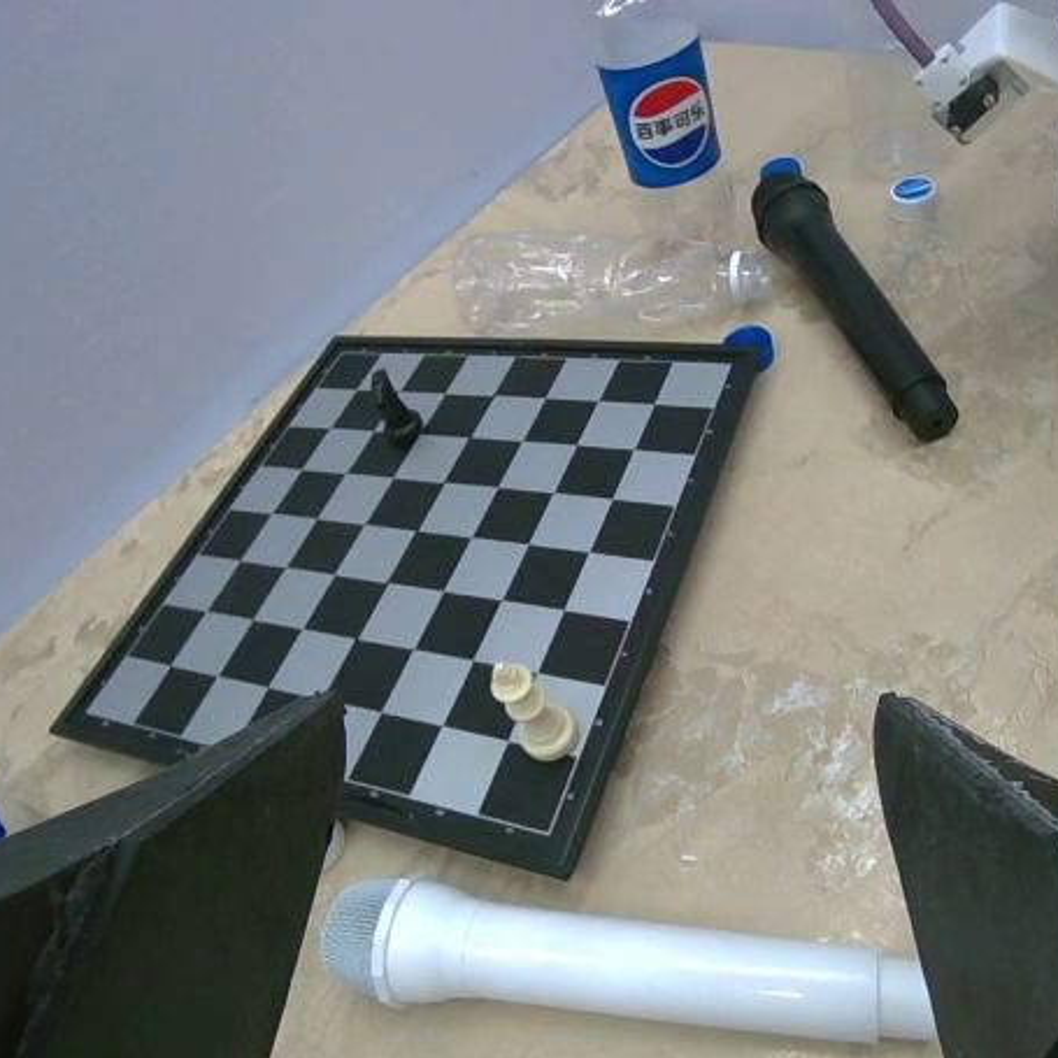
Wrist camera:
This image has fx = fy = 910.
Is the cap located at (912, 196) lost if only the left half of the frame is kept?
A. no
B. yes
B
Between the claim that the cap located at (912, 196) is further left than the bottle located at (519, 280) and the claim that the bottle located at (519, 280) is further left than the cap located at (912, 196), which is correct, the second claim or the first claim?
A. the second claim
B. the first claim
A
